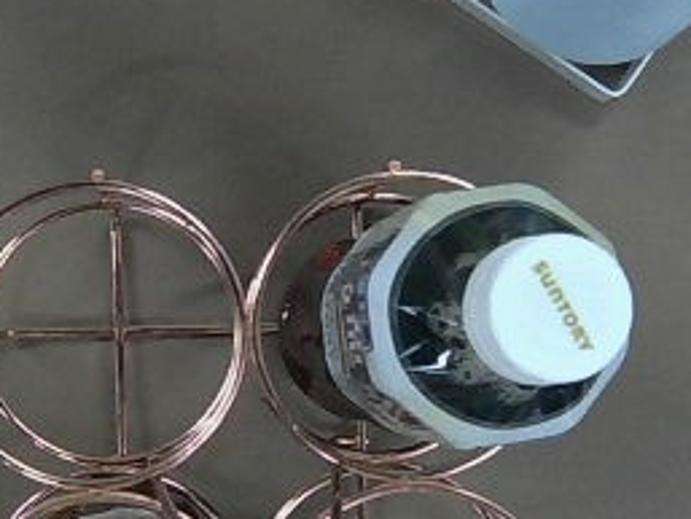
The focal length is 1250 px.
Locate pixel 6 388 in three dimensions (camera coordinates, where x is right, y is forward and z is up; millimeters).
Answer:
(-127, 458, -48)

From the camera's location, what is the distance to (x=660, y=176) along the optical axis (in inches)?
18.95

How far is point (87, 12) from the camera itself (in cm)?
45.9

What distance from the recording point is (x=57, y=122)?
1.504ft

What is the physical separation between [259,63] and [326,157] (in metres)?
0.043

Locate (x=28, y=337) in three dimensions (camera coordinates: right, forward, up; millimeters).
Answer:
(-118, 456, -29)

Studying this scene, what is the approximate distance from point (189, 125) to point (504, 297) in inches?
8.24

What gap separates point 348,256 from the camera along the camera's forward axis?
37.3 cm

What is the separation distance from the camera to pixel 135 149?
0.462 metres

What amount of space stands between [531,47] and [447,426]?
199mm

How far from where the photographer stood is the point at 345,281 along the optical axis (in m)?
0.355

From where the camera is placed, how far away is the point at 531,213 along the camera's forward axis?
30.8 centimetres

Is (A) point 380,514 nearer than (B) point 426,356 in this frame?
No

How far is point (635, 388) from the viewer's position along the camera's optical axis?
1.581ft

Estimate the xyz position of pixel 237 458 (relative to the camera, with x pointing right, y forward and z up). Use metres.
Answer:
(-0.040, 0.467, -0.075)

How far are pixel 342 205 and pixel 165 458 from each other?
0.115 metres

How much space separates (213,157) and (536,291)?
206 millimetres

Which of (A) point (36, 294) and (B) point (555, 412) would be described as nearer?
(B) point (555, 412)

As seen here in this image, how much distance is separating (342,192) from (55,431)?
0.459 feet

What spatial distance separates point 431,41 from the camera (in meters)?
0.472
